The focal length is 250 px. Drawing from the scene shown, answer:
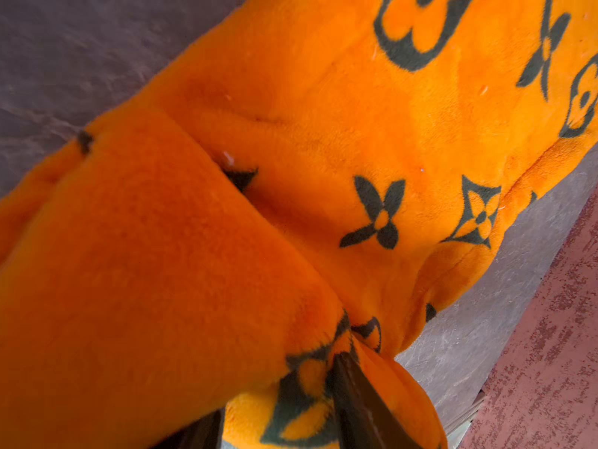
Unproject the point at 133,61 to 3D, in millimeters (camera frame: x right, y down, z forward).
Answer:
(-52, -48, 75)

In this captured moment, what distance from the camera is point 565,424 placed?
50.8 centimetres

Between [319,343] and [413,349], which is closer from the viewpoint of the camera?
[319,343]

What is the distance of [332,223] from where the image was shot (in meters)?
0.122

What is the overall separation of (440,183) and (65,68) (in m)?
0.174

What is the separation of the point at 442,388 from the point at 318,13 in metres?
0.486

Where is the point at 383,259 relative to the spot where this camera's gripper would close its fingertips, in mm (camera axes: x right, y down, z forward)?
(58, -30, 62)

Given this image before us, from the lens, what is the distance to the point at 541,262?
44.6cm

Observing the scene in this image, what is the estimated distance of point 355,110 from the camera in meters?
0.106

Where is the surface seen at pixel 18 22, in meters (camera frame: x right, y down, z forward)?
(-0.073, -0.049, 0.060)

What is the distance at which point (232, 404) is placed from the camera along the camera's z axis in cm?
8.4

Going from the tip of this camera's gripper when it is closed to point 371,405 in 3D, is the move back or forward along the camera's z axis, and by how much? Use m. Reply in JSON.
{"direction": "back", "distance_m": 0.026}

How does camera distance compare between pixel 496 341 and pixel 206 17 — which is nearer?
pixel 206 17

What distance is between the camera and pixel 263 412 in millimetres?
90

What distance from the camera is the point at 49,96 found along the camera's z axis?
0.067 m

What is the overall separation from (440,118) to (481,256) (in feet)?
0.409

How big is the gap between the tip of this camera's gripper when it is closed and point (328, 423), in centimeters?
2.7

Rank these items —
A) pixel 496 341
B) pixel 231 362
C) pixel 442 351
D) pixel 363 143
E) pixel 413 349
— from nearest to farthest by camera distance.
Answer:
1. pixel 231 362
2. pixel 363 143
3. pixel 413 349
4. pixel 442 351
5. pixel 496 341

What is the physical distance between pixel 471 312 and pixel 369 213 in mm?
302

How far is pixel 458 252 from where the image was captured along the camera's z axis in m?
0.200

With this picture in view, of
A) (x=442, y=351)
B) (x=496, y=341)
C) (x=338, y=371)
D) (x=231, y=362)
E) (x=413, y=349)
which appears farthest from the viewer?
(x=496, y=341)

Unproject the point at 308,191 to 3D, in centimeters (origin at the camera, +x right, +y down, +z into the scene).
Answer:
(0.4, -1.3, 10.6)

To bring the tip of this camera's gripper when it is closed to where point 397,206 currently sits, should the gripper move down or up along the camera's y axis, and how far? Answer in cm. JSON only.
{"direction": "up", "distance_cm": 5.9}

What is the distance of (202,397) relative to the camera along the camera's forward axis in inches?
2.38

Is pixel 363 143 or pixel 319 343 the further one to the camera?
pixel 363 143

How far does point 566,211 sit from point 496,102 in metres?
0.402

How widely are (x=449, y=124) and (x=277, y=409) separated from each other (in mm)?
150
